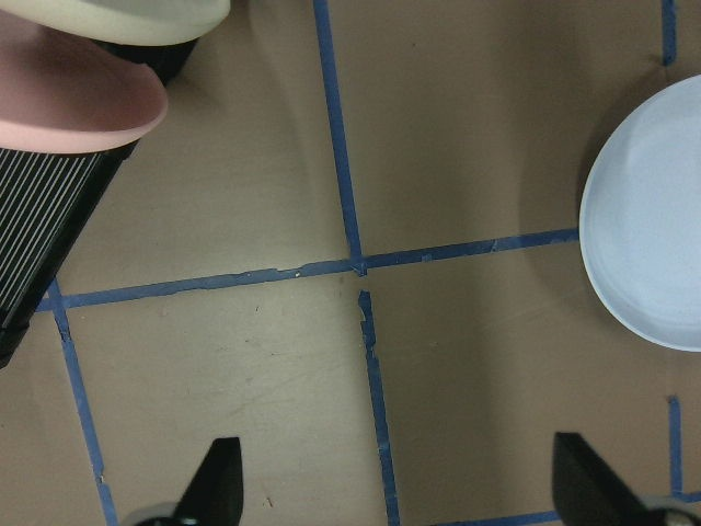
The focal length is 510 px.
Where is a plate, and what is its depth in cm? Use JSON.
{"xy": [641, 202], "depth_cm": 38.2}
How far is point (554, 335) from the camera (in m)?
0.41
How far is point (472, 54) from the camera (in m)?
0.37
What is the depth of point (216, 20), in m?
0.29
